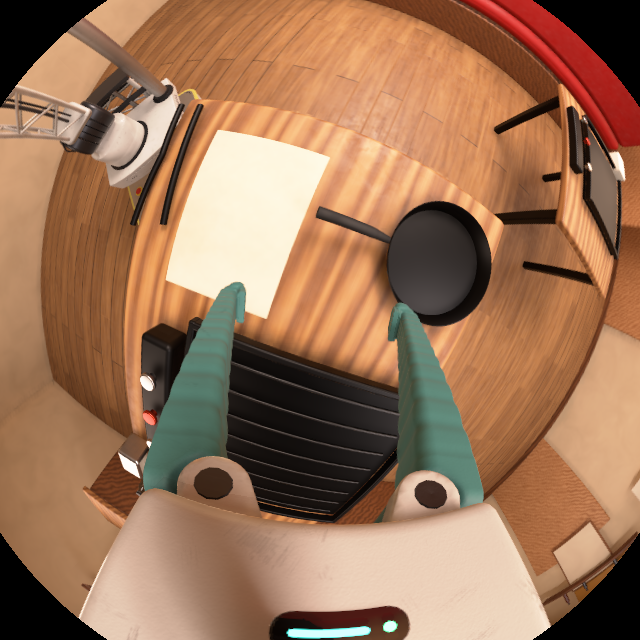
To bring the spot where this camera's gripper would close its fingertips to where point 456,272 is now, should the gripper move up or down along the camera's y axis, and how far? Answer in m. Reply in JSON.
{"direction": "up", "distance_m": 0.092}

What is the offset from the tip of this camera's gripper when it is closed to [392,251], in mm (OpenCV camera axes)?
(148, -124, 136)

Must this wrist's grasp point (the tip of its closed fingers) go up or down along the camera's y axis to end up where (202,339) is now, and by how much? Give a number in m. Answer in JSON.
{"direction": "down", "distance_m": 0.026}

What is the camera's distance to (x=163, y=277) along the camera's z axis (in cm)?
44.4

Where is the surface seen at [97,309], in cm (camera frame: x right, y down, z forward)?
(-170.8, -8.1, 119.2)

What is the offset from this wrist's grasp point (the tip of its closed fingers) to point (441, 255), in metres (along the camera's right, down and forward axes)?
(0.265, -0.125, 0.138)

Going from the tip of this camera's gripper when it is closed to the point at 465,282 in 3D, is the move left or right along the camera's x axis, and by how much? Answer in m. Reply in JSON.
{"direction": "right", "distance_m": 0.339}

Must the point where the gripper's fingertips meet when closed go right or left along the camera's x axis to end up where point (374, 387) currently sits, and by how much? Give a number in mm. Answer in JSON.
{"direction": "right", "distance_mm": 118}

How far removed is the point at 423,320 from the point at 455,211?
246 mm

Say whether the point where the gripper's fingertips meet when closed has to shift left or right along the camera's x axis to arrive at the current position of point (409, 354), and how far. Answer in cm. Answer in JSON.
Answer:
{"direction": "right", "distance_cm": 6.4}

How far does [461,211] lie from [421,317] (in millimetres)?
246

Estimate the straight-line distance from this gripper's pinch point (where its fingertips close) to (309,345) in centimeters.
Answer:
21.0

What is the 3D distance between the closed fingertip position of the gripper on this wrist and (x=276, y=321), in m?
0.201

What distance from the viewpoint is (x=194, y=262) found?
0.434 metres

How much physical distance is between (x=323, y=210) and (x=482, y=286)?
1.271 ft

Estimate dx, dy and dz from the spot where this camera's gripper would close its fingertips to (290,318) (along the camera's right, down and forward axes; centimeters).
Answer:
(-5.9, 1.2, 17.8)

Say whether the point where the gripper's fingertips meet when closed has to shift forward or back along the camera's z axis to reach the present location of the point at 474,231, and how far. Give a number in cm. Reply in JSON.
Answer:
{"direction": "forward", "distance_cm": 10.4}

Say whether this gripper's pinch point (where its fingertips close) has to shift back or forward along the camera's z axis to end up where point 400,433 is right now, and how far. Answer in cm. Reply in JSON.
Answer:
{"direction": "back", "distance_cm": 19.7}

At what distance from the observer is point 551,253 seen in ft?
3.729

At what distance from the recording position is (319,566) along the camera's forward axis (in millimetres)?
21
